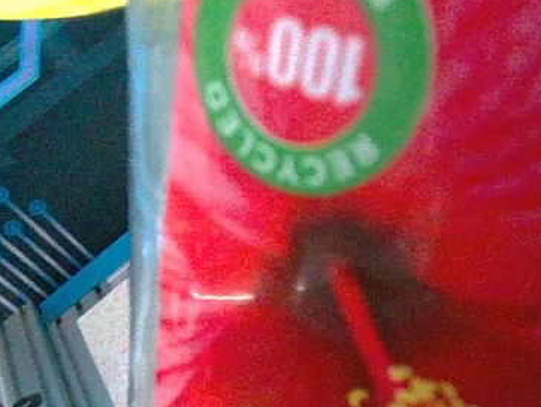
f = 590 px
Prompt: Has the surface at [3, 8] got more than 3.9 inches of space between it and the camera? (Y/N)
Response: Y.

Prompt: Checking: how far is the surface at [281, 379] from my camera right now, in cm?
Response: 5 centimetres.

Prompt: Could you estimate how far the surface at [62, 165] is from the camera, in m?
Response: 0.71 metres.

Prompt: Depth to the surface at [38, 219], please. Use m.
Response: 0.72 metres.

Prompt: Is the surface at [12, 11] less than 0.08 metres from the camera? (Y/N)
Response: N.

